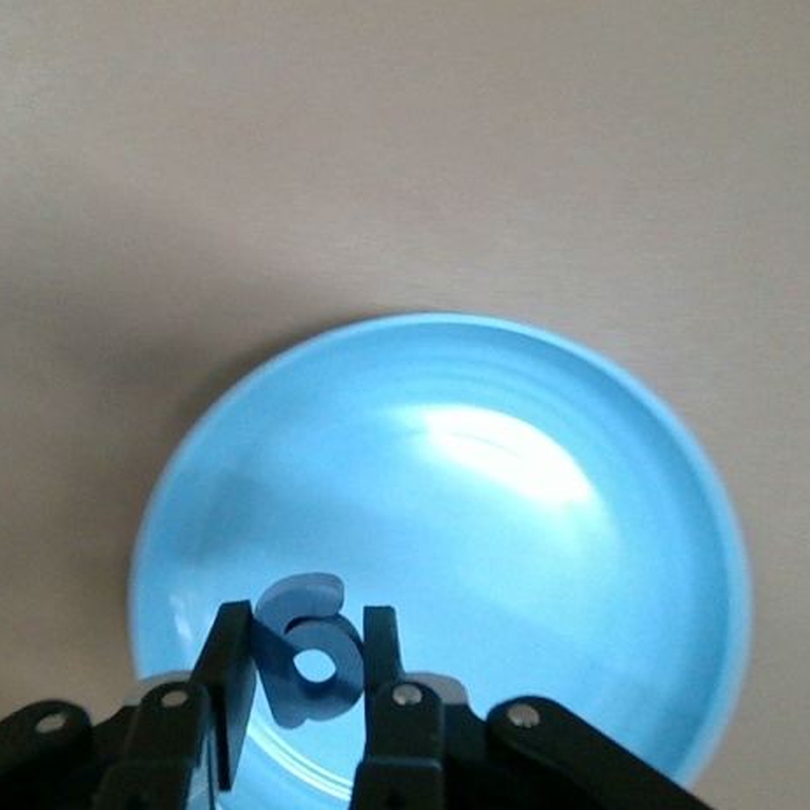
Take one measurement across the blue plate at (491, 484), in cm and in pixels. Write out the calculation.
True size ≈ 18.7 cm
Edges: (168, 468), (748, 582)
Size in pixels = sqrt((748 - 168)^2 + (582 - 468)^2) = 591 px
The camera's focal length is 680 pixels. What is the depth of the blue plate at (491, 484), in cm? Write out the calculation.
Distance = focal length * true size / size in pixels = 680 * 18.7 / 591 = 21.5 cm
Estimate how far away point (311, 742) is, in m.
0.240
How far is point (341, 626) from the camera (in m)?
0.148
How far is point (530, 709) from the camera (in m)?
0.109
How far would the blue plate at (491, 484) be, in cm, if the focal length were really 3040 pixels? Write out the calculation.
Distance = focal length * true size / size in pixels = 3040 * 18.7 / 591 = 96.2 cm
